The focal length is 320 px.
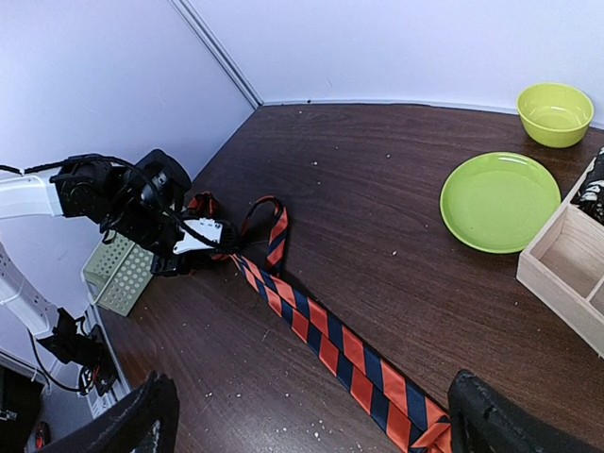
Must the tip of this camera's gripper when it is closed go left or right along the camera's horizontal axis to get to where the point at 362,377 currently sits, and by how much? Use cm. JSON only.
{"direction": "right", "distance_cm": 5.7}

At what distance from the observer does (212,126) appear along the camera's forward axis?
83.5 cm

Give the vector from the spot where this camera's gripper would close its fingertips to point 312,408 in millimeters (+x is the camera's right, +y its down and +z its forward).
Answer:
(5, 147, 220)

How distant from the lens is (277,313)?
413mm

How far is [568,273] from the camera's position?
0.252 meters

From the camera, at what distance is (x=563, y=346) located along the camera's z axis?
0.721ft

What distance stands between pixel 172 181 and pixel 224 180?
0.339 meters

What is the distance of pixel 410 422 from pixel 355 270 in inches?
7.72

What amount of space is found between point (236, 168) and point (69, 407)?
69.3 centimetres

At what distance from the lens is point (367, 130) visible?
55.4 centimetres

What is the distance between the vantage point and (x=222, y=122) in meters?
0.851

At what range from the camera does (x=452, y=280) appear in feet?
1.062

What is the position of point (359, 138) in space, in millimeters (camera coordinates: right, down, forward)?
(93, -154, 553)

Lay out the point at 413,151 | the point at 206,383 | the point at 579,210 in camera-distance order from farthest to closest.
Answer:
1. the point at 413,151
2. the point at 206,383
3. the point at 579,210

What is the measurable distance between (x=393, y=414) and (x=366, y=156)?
0.387 metres

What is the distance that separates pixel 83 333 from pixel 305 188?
2.159 feet

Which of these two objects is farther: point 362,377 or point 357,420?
point 362,377

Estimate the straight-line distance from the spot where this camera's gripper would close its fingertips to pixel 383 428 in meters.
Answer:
0.233

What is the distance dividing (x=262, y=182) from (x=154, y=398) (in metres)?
0.556

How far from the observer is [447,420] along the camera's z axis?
0.232 meters

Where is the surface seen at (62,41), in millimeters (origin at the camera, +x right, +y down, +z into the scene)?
(-561, -422, 501)

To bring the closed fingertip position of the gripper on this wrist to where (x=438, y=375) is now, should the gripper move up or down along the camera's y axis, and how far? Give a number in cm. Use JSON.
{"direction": "down", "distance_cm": 9.3}

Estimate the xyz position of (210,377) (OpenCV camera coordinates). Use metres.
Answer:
(-0.134, 0.213, 0.400)

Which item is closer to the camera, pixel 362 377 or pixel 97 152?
pixel 362 377

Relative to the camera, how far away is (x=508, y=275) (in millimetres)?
292

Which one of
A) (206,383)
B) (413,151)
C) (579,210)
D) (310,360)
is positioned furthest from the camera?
(413,151)
